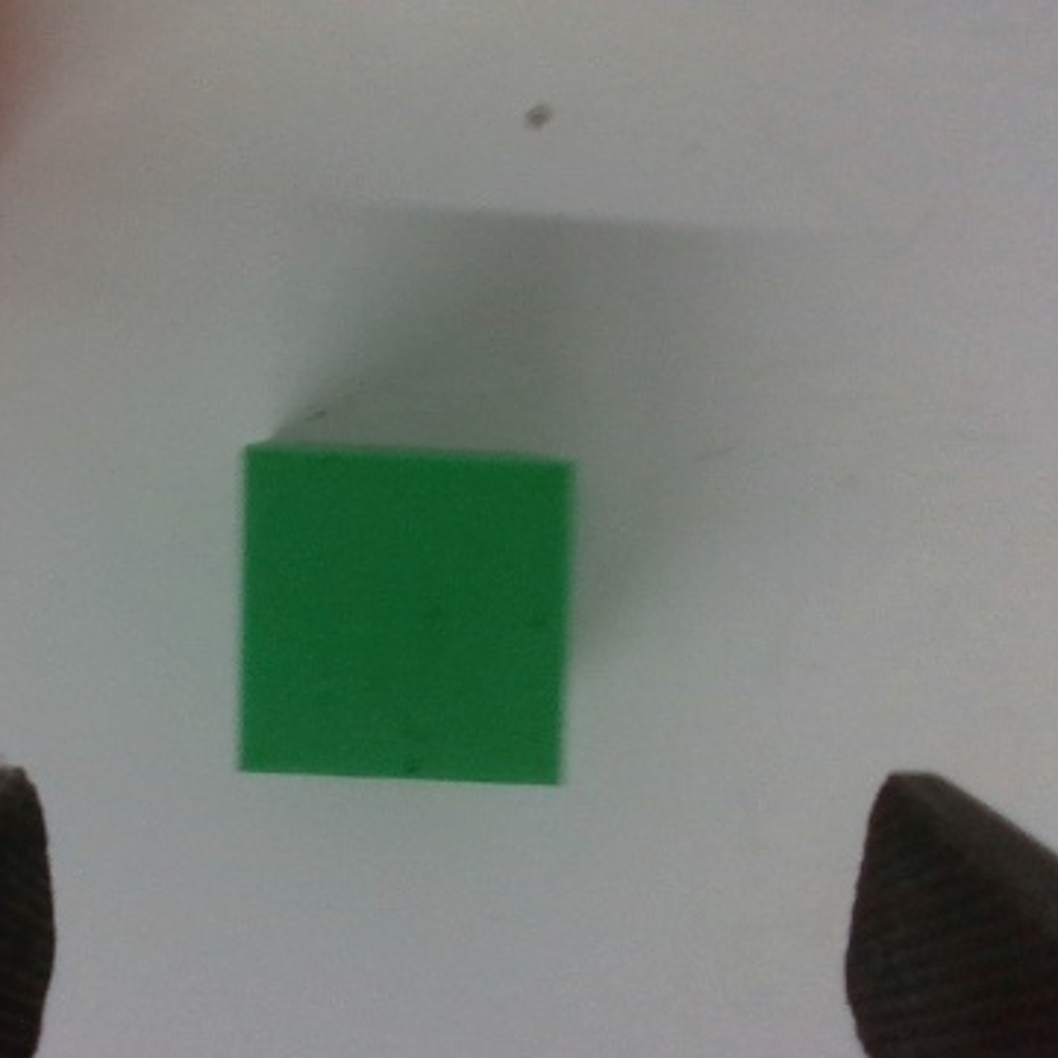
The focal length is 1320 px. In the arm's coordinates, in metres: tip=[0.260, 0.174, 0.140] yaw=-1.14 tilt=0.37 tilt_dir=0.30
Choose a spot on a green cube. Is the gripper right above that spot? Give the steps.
Green cube: pixel (409, 612)
Spot straight below the gripper: (388, 763)
Gap right in the image ~ 0.003 m
Gap up in the image ~ 0.022 m
Image right, in the arm's axes = (cos(yaw), sin(yaw)) = (cos(-1.14), sin(-1.14)) = (0.418, -0.909)
Image up, in the arm's axes = (-sin(yaw), cos(yaw)) = (0.909, 0.418)
Move = gap right * image right + gap up * image up = 0.003 * (0.418, -0.909) + 0.022 * (0.909, 0.418) = (0.021, 0.006) m
Goal = tip + move = (0.260, 0.174) + (0.021, 0.006) = (0.281, 0.180) m
Distance to move = sqrt(0.021**2 + 0.006**2) = 0.022 m
Lined up (within 0.02 m)? 0.022 >= 0.02, so no
